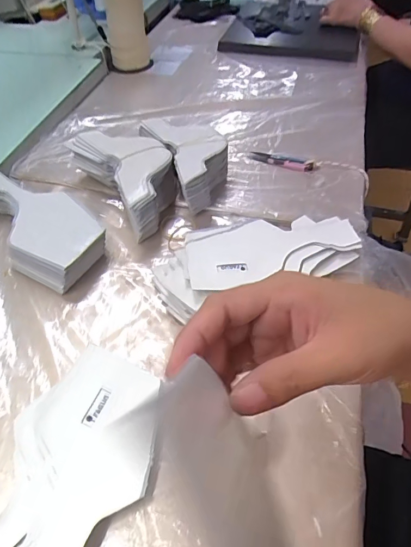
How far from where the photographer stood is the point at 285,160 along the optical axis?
617 mm

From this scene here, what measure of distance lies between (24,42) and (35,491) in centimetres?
109.3

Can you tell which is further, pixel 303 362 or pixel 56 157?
pixel 56 157

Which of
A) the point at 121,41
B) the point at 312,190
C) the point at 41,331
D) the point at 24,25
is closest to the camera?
the point at 41,331

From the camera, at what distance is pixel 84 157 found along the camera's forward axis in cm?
54.3

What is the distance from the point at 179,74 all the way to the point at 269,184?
38.4cm

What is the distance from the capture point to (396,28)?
79.9 centimetres

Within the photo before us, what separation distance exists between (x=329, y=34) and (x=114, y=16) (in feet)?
1.58

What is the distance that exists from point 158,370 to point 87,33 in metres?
0.77

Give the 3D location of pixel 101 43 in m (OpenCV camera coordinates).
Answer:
(-0.222, -0.491, 0.841)

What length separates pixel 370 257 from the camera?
0.49 m

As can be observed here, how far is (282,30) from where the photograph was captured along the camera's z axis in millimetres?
889

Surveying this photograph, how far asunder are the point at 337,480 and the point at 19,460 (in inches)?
10.80

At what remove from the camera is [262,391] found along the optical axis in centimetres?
18.4

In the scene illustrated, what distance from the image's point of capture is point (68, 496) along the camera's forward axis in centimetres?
31.3

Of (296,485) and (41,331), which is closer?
(296,485)

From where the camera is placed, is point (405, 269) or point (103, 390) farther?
point (405, 269)

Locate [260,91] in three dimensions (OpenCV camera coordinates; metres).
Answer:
(0.106, -0.355, 0.778)

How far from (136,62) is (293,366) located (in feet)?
2.84

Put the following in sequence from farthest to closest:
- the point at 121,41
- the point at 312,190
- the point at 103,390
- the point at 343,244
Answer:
1. the point at 121,41
2. the point at 312,190
3. the point at 343,244
4. the point at 103,390

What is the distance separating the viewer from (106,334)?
41.9cm

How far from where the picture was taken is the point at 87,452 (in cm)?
33.3

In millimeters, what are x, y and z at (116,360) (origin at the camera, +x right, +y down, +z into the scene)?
(-89, 87, 390)
